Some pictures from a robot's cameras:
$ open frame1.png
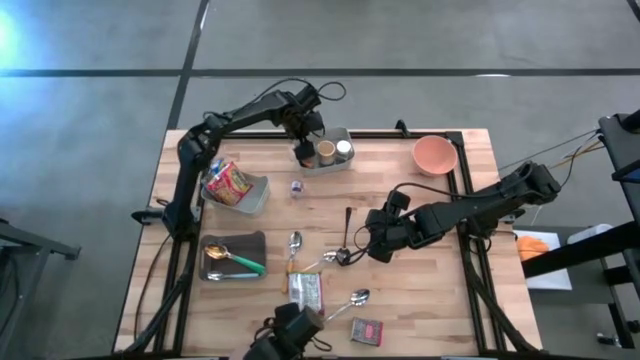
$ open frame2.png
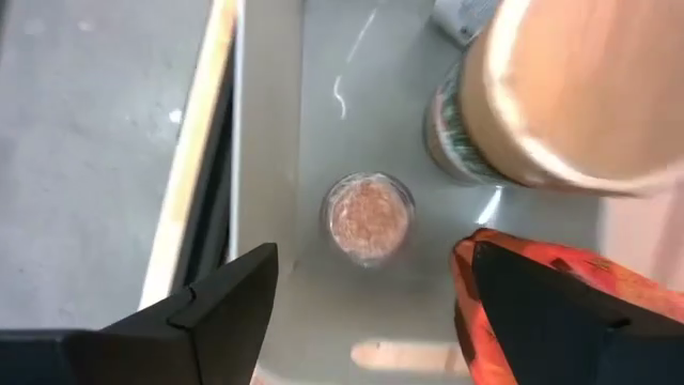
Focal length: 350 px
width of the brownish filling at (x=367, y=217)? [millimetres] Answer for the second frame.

42mm

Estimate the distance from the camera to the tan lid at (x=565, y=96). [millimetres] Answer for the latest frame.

74mm

